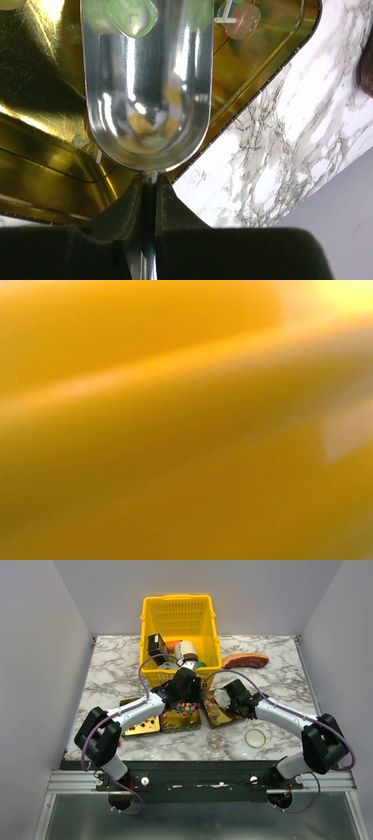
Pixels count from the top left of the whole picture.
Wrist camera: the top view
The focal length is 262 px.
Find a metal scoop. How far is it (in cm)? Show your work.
Location: (147, 85)
Endpoints: (85, 78), (211, 78)
Span in the image = 211 - 85 = 126 px
Physical span ≈ 6.3 cm
Distance = focal length · physical span / span in the image = 262 · 6.3 / 126 = 13.1 cm
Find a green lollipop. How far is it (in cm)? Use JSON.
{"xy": [131, 12], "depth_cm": 12.0}
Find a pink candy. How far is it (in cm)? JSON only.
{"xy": [244, 20], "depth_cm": 15.2}
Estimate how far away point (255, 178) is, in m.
0.319
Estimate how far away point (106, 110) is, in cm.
12.9
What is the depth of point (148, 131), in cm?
13.2
